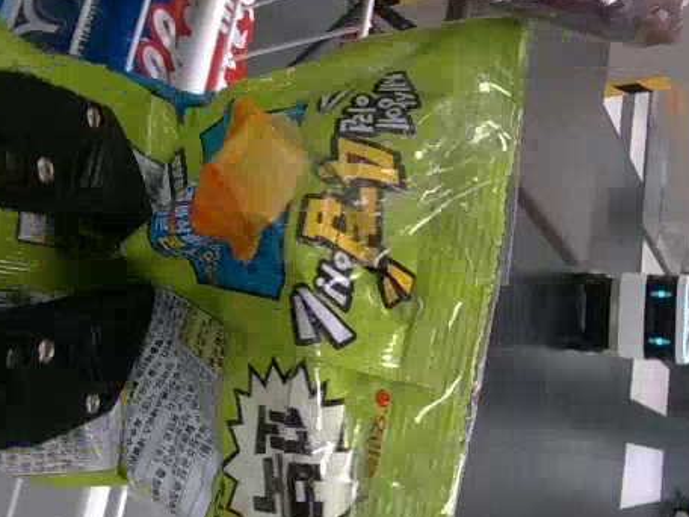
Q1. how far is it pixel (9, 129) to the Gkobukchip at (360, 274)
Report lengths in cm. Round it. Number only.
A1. 8

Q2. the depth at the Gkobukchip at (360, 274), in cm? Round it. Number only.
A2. 12

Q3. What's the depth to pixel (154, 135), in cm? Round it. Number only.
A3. 17

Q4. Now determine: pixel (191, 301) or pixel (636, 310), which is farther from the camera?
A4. pixel (636, 310)

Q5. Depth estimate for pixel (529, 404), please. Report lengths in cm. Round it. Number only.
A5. 312

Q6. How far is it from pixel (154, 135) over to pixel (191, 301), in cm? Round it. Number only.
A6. 5

